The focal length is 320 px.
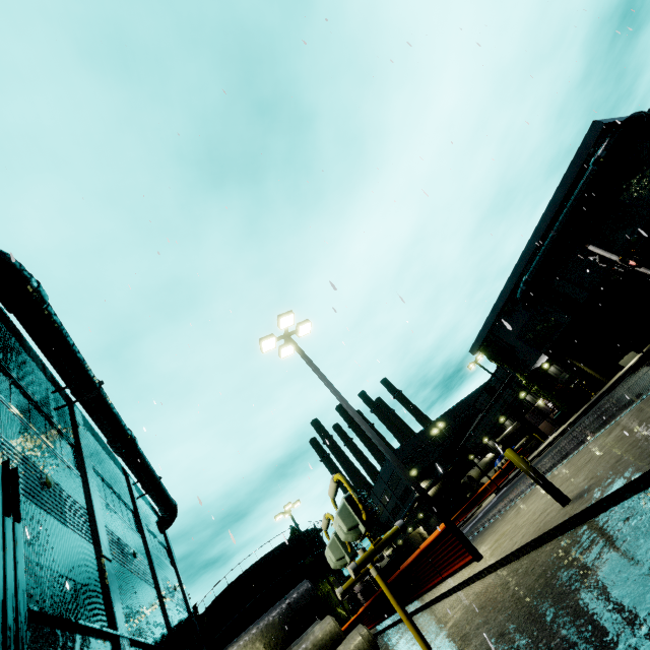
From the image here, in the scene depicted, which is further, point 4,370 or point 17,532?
point 4,370

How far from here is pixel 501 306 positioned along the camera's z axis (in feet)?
101

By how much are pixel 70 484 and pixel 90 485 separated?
5.00 feet

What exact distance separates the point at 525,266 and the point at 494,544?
25.7m

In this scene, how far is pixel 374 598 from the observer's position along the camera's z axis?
17609 millimetres

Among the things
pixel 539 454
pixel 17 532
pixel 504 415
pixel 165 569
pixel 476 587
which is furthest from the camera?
pixel 504 415

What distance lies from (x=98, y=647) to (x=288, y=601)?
27.8 feet

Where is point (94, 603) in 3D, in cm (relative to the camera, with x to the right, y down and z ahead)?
(-697, 845, 985)

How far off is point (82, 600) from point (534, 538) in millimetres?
11855

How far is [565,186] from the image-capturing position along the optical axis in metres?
23.6

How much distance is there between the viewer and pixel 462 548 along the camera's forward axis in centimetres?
929

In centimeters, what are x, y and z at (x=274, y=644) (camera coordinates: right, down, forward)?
(-212, 1350, 1373)

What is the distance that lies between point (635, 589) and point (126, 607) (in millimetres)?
16086

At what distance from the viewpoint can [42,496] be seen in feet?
31.1

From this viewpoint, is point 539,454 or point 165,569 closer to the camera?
point 165,569

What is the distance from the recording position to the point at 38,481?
31.5ft

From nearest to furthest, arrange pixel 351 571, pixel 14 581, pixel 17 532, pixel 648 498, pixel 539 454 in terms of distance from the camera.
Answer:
pixel 14 581, pixel 17 532, pixel 351 571, pixel 648 498, pixel 539 454

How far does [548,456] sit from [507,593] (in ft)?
65.9

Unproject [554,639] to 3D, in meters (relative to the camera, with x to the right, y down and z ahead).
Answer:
(2.11, 2.90, 3.00)

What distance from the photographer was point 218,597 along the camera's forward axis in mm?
38625

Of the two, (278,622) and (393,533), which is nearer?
(393,533)

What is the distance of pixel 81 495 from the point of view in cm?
1248

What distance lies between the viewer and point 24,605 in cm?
89
